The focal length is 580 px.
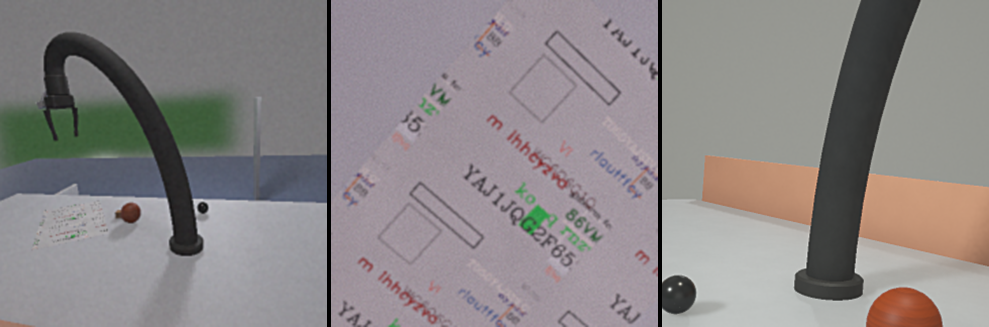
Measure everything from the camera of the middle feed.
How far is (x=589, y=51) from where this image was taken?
0.369 meters

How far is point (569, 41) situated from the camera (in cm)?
37.0

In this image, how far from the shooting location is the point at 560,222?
1.286ft

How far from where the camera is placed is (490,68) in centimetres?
38.3

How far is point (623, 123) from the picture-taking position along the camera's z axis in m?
0.372

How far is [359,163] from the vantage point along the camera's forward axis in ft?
1.347
